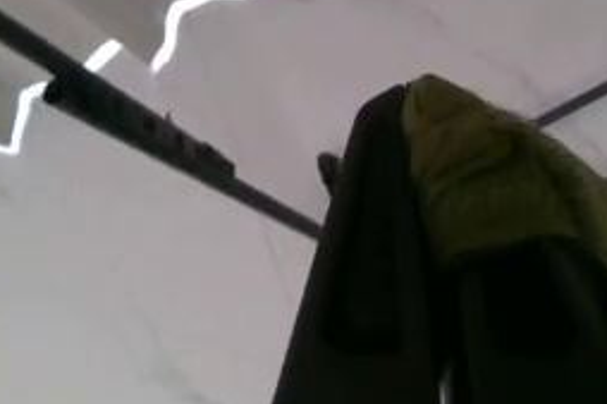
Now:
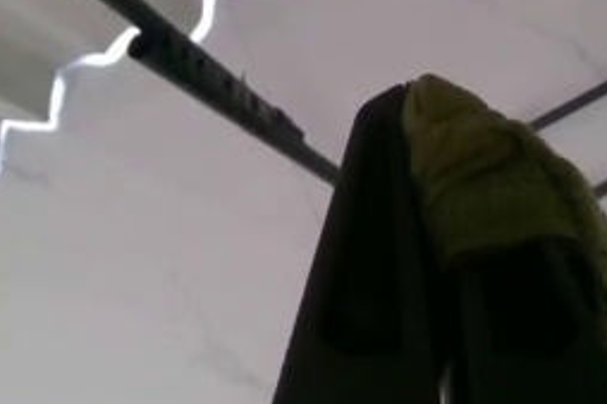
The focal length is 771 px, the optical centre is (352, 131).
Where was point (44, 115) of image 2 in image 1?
[5, 138]
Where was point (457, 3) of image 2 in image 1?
[410, 31]
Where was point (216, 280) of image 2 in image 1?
[169, 300]
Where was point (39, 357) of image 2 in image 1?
out of view
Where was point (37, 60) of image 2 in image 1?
out of view
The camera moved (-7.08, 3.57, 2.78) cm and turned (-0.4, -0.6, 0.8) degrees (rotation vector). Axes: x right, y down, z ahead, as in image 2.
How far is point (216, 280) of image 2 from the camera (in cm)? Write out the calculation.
Match in image 1: (169, 300)
Lens distortion: small
Corrected for the turn = (169, 300) rotated by (0.4, 0.6, -0.8) degrees = (180, 296)
Parallax in x = 180 − 216 = -36 px
Pixels from centre = 180 − 352 = -172 px
Depth = (focal length × move right − pixels from centre × move ahead) / parallax = (771 × (-7.08) − (-172) × 2.78) / (-36) = (-5458.68 − (-478.16)) / (-36) = -4980.52 / (-36) = 138.3 cm
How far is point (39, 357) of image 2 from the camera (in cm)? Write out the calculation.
Match in image 1: out of view, so can't triangulate
Depth ≈ 146.0 cm
